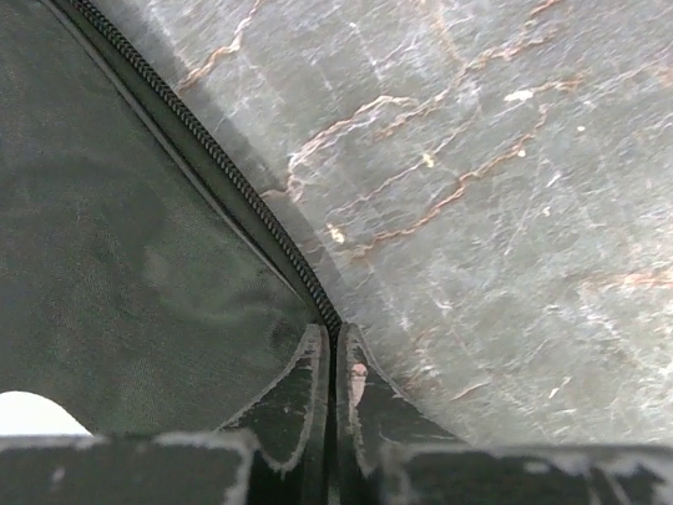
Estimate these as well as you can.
What's the range from the camera to the zip near (217, 157)?
Answer: approximately 6.1 in
Of the two, the spot at pixel (42, 246) and the spot at pixel (653, 31), which one is farther back?
Answer: the spot at pixel (42, 246)
Say the depth of the spot at pixel (15, 331).
Answer: approximately 7.0 in
How much distance separates the camera from the spot at pixel (334, 166)?
Answer: approximately 5.9 in
